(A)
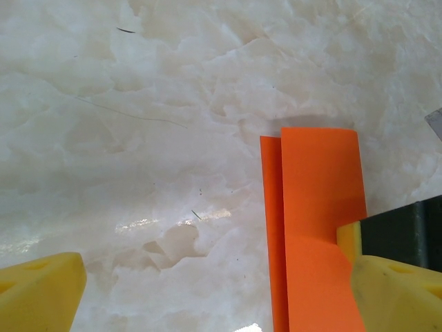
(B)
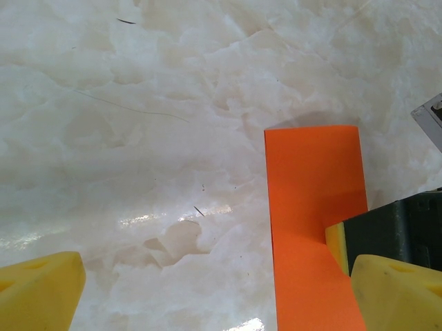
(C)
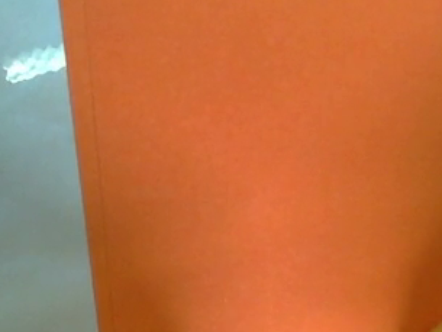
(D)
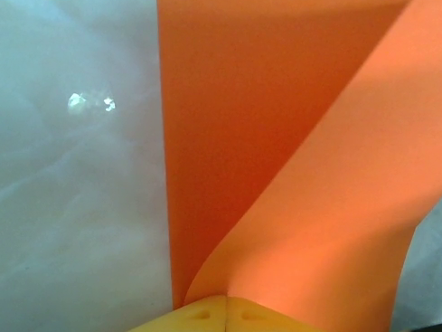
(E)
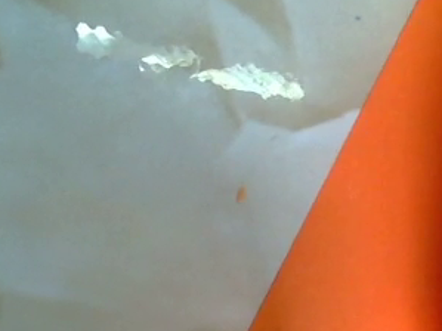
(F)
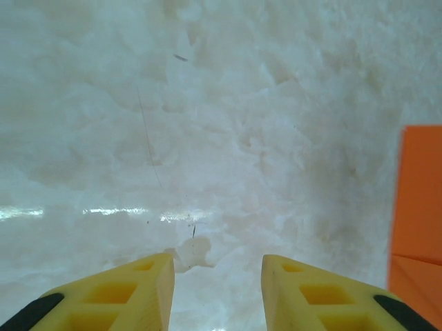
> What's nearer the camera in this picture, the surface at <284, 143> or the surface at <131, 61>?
surface at <131, 61>
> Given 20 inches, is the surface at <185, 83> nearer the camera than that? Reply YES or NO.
YES.
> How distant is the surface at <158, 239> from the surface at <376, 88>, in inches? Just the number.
13
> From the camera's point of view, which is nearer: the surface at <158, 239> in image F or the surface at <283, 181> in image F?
surface at <158, 239> in image F
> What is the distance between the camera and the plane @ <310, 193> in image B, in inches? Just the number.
9
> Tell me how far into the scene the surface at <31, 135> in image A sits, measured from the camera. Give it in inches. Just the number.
6
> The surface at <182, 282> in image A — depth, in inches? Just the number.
7
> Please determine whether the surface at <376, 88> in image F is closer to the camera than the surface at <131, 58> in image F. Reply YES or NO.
NO.
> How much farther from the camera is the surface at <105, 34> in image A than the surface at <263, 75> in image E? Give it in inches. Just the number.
5
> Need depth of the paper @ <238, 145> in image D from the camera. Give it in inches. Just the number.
3
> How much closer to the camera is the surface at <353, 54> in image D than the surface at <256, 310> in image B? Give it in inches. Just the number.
4
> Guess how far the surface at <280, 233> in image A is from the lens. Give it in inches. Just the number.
9
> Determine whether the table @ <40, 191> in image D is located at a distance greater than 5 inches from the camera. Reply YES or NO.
NO.
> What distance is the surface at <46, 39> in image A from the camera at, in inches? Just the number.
7
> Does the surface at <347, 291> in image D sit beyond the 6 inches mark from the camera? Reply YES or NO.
NO.
